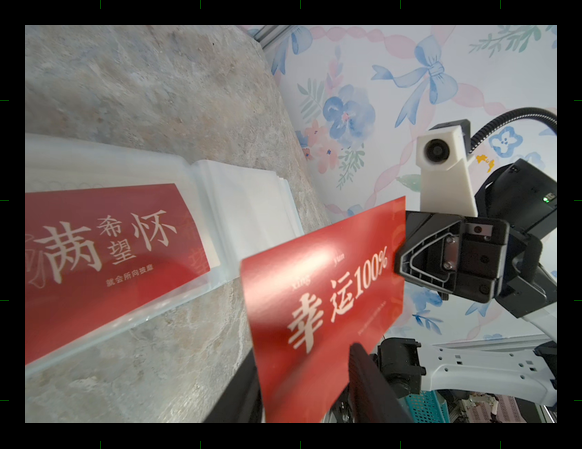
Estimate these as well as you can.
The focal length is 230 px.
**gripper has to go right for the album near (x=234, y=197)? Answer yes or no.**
No

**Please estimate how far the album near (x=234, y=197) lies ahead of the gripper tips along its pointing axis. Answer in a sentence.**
I'd say 23.4 cm.

